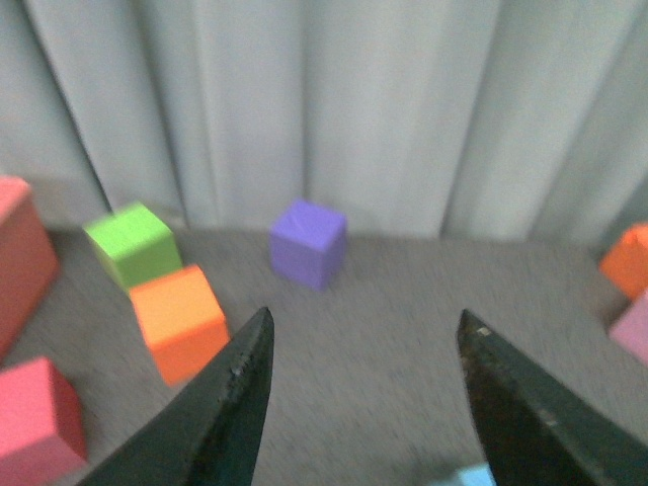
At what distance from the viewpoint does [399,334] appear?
404mm

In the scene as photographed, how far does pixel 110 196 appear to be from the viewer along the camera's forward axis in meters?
0.457

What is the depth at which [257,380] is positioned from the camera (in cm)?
8.4

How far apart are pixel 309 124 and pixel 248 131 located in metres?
0.065

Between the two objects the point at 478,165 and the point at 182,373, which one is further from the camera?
the point at 478,165

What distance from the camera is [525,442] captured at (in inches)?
2.83

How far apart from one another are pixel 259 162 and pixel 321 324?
0.181 m

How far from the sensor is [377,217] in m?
0.492

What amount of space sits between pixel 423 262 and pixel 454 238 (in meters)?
0.071

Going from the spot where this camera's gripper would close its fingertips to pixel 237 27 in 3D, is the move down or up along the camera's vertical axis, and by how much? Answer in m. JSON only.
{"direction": "up", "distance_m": 0.204}

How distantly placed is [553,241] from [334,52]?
37.4 cm

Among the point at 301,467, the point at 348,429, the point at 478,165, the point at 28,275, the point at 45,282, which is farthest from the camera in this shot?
the point at 478,165

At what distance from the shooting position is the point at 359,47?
1.203 feet

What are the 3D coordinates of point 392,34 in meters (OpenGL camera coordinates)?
(0.061, 0.189, -0.354)

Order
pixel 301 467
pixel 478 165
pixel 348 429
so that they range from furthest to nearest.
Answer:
pixel 478 165 > pixel 348 429 > pixel 301 467

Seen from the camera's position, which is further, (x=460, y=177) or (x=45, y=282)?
(x=460, y=177)

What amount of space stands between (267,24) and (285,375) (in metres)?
0.303

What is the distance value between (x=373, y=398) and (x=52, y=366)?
0.827 feet

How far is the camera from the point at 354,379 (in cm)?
36.5

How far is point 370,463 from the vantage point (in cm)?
31.1

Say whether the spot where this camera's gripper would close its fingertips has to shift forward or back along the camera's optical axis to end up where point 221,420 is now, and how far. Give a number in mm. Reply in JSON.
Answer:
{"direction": "back", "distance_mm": 37}

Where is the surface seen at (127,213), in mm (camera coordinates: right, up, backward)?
(-205, 37, -419)

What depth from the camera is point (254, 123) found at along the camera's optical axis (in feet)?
1.300

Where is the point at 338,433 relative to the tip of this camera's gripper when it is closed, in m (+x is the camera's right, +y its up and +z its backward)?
(0.002, -0.132, -0.225)

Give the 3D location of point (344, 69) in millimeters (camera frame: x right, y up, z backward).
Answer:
(20, 171, -382)

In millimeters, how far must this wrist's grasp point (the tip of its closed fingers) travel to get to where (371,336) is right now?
309
